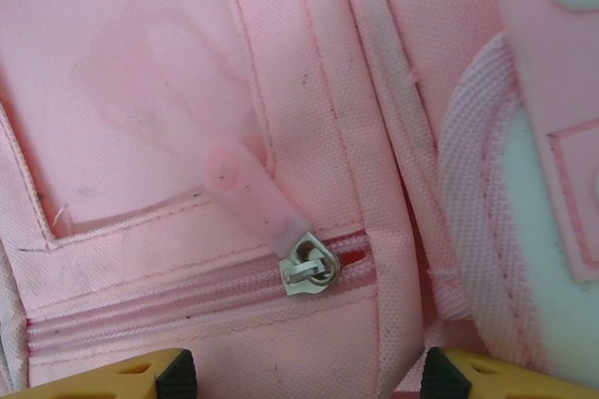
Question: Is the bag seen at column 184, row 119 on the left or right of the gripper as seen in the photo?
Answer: Going by the photo, left.

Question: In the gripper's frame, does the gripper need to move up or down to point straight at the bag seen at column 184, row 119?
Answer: It's up in the gripper's frame.

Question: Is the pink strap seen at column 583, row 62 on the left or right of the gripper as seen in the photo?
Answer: Going by the photo, right.

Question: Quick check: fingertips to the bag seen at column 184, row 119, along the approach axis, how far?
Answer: It's 0.034 m.

